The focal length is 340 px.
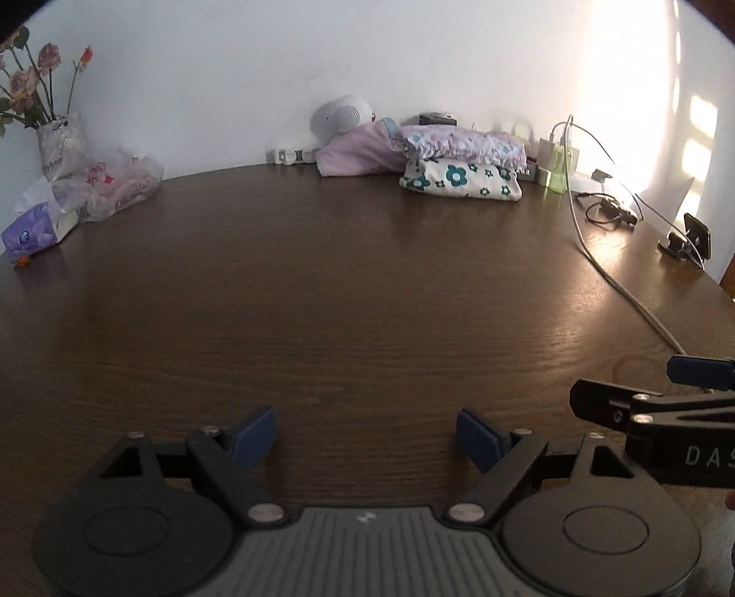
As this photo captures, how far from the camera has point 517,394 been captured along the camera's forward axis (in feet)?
0.597

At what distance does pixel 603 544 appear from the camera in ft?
0.141

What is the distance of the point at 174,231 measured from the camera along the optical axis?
363 mm

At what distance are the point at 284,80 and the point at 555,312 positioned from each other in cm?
61.1

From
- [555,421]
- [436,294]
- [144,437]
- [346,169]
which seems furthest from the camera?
[346,169]

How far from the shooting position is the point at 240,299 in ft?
0.822

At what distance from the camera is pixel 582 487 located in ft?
0.202

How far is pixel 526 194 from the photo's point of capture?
474 mm

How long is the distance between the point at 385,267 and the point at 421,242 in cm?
6.3

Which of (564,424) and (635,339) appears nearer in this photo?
(564,424)

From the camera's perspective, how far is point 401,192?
44.0 cm

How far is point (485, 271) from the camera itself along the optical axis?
283 mm

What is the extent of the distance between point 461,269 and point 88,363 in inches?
12.33

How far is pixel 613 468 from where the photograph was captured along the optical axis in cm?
7.1

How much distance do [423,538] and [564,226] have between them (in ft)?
1.459

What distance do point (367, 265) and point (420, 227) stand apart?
0.331 feet

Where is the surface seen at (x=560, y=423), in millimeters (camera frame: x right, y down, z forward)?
(106, 51, 164)

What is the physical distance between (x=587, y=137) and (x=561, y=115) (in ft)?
0.261

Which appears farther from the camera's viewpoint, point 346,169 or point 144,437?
point 346,169

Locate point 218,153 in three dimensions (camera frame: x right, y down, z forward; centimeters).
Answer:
(-30.7, -36.4, 58.7)

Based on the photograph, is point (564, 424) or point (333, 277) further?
point (333, 277)

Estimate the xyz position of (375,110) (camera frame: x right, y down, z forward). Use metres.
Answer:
(0.013, -0.417, 0.555)

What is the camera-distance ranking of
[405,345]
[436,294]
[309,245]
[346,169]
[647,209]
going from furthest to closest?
[647,209] → [346,169] → [309,245] → [436,294] → [405,345]
